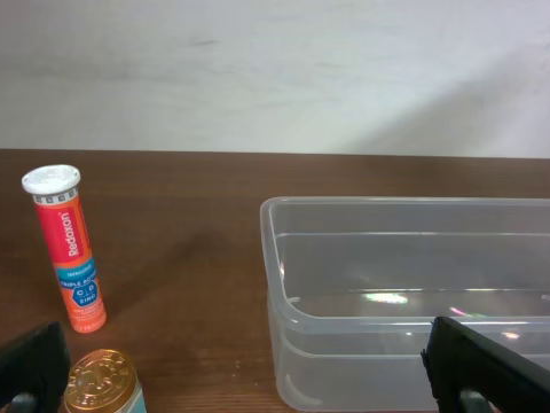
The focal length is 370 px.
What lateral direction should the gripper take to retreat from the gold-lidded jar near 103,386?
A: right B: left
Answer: A: right
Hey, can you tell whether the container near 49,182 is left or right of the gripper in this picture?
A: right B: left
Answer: B: left
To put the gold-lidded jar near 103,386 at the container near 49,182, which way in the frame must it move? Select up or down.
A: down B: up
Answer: B: up
